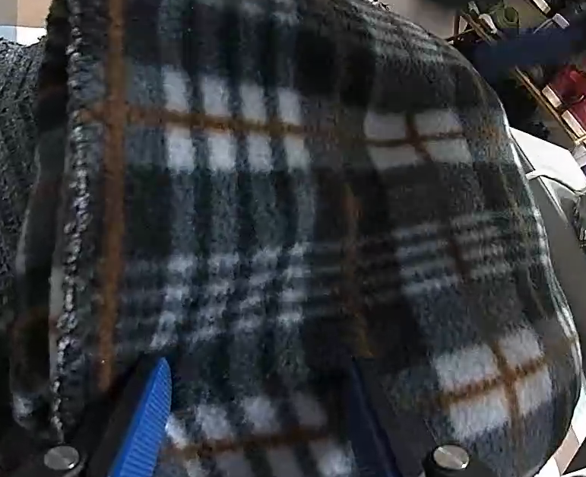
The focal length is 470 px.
Relative to the camera, pixel (273,55) sits at a depth of 124 mm.
Comparing how far pixel (486,106) and pixel (204,141) are from the camera, the nearer is pixel (204,141).
From where the picture was taken, pixel (259,50) is about 122 mm away.
The estimated distance from pixel (211,374) to pixel (204,141) is 57 mm.
The distance between the camera and pixel (211,374) comes out to 111 mm.
Relative to the camera, pixel (124,179) sits at a depth of 98 mm.
Looking through the camera, pixel (211,432) is about 106 mm away.
